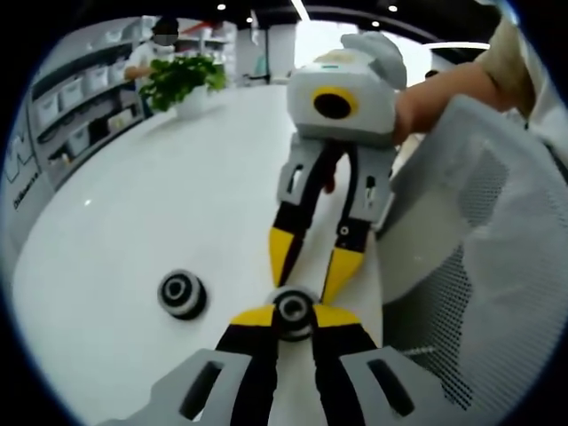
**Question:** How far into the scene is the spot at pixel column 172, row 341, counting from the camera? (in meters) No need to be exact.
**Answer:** 0.11 m

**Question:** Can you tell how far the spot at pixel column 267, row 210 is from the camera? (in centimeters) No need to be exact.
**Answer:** 22 cm

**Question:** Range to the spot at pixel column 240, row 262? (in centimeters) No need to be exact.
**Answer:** 17 cm

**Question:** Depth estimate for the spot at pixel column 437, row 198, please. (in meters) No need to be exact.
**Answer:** 0.16 m

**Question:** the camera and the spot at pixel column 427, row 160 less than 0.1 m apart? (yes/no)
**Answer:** No

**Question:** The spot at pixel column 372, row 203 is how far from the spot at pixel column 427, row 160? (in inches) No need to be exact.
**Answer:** 5 in

